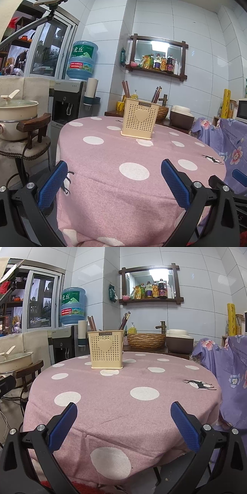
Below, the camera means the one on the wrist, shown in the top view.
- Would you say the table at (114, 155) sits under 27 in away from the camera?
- Yes
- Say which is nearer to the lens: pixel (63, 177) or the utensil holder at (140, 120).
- Pixel (63, 177)
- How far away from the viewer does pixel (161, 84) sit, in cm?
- 132.6 cm
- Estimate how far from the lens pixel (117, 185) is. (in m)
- 0.191 m
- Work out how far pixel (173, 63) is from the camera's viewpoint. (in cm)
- 114.9 cm
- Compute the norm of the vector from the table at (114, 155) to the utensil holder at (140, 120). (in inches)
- 8.3 in
